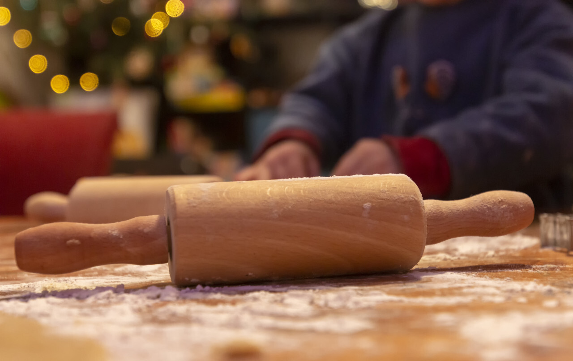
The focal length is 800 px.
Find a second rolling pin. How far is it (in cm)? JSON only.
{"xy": [108, 197], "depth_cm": 49.4}
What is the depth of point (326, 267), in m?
0.351
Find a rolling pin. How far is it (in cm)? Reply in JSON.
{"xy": [276, 231], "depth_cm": 34.5}
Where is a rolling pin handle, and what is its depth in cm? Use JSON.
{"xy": [91, 245], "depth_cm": 34.6}
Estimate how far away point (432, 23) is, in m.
0.698
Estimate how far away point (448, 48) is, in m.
0.682
